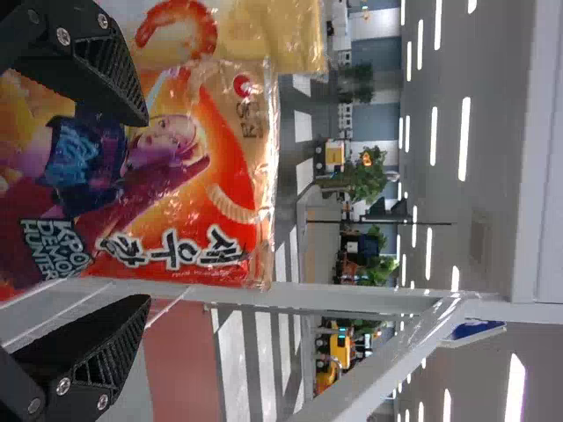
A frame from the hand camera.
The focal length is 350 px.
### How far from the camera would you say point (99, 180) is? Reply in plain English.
About 7.9 inches.

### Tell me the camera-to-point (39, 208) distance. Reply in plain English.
I'd estimate 7.9 inches.

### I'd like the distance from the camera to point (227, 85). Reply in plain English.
Looks like 8.1 inches.

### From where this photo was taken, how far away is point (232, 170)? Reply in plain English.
Its depth is about 8.4 inches.

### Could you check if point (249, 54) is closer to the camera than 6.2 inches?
No

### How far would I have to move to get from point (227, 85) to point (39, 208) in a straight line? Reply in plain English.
About 5.2 inches, straight-line.

